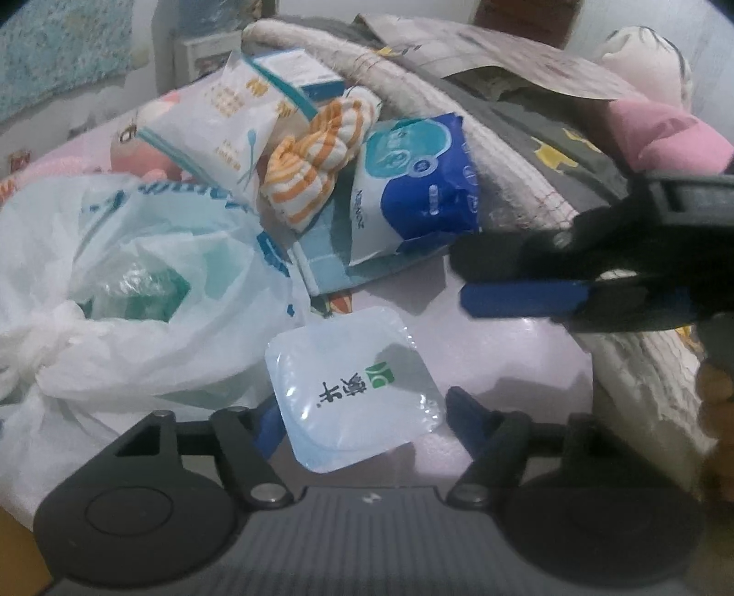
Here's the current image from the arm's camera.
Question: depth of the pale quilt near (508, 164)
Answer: 25.3 centimeters

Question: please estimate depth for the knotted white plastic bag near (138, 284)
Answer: 11.6 centimeters

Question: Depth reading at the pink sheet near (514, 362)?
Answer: 22.7 centimeters

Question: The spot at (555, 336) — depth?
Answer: 24.5 centimeters

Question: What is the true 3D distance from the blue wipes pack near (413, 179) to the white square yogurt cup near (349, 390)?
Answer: 15.4 centimeters

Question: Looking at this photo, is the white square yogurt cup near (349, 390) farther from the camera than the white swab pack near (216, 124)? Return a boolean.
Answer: False

